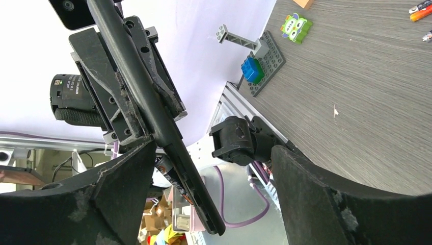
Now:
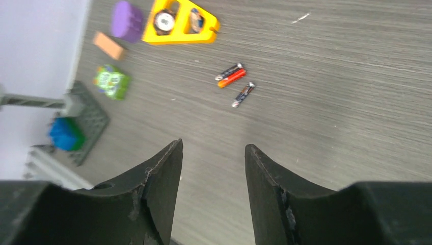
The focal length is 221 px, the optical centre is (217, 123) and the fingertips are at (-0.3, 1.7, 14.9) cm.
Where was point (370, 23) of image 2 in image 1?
out of view
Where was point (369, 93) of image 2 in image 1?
out of view
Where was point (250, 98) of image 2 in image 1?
out of view
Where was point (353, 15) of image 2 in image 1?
out of view
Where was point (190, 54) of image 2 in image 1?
out of view
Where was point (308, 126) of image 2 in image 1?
out of view
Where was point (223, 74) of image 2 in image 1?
[420, 4]
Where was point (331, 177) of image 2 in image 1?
out of view
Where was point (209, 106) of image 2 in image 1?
[391, 43]
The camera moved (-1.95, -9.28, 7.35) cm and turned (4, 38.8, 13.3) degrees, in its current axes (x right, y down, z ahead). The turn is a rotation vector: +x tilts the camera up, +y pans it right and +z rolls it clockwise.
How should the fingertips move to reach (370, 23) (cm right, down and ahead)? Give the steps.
Same point in image 1: out of view, so can't triangulate
Estimated depth: about 25.7 cm
Right of the camera: about 18.1 cm
Down from the camera: about -11.7 cm
From the fingertips = (right, down, depth) - fingertips = (18.1, -11.7, 25.7) - (-0.3, 1.7, 14.9) = (18.4, -13.4, 10.8) cm
Would the fingertips close on that exact spot? no
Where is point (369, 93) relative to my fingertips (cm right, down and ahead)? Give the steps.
Same point in image 1: out of view, so can't triangulate
Estimated depth: about 25.6 cm
Right of the camera: about 17.9 cm
Down from the camera: about -3.5 cm
From the fingertips = (right, down, depth) - fingertips = (17.9, -3.5, 25.6) - (-0.3, 1.7, 14.9) = (18.2, -5.2, 10.7) cm
Would the fingertips close on that exact spot? no
